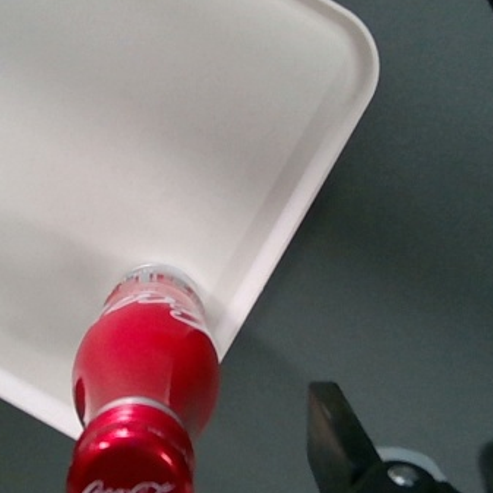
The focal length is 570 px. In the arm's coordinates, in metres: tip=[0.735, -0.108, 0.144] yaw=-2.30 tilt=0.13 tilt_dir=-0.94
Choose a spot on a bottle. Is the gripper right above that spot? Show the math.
Bottle: pixel (147, 362)
Going straight down, the gripper lands at: (135, 391)
Gap right in the picture ~ 0.003 m
Gap up in the picture ~ 0.003 m
Picture right, in the arm's axes = (cos(yaw), sin(yaw)) = (cos(-2.30), sin(-2.30)) = (-0.666, -0.746)
Picture up, in the arm's axes = (-sin(yaw), cos(yaw)) = (0.746, -0.666)
Move = gap right * picture right + gap up * picture up = 0.003 * (-0.666, -0.746) + 0.003 * (0.746, -0.666) = (0.000, -0.004) m
Goal = tip + move = (0.735, -0.108) + (0.000, -0.004) = (0.735, -0.112) m
Distance to move = sqrt(0.000**2 + (-0.004)**2) = 0.004 m
Lined up (within 0.02 m)? 0.004 < 0.02, so yes
